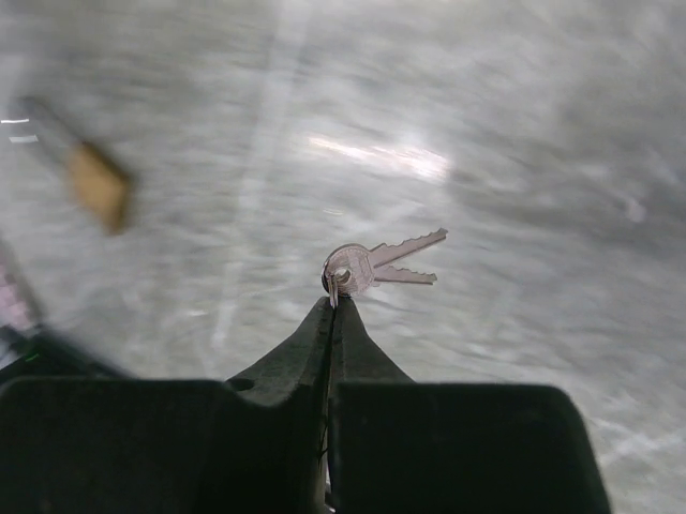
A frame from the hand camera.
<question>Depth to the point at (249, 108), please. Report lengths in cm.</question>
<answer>21.2 centimeters</answer>
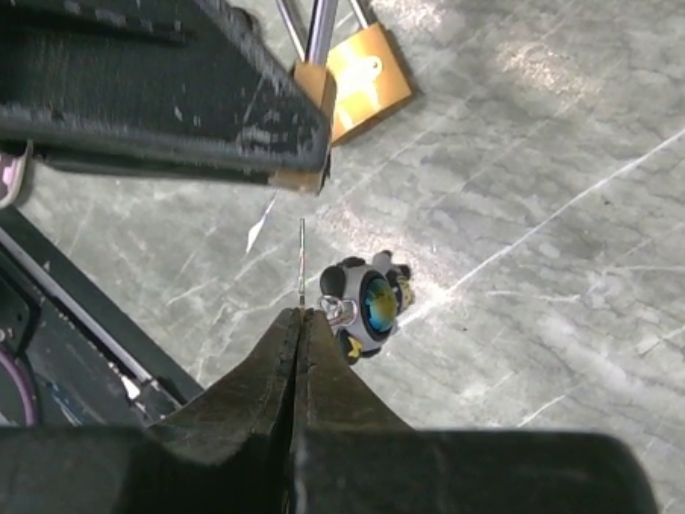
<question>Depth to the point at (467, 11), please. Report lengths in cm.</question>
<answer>30.5 centimeters</answer>
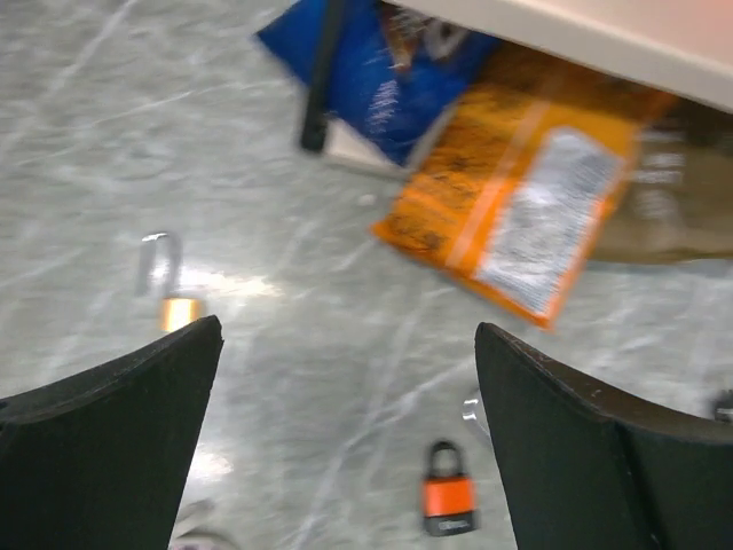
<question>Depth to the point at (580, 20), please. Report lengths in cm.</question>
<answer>19.2 centimeters</answer>
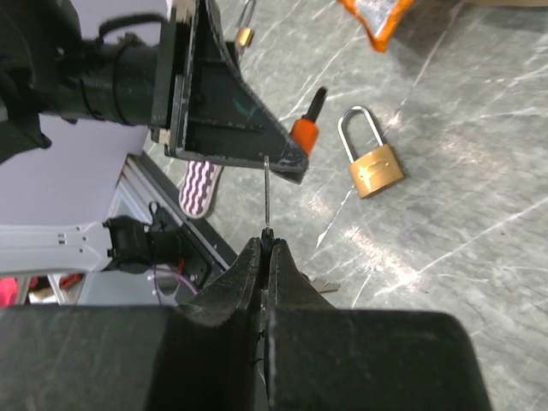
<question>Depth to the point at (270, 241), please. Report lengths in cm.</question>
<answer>13.5 centimeters</answer>
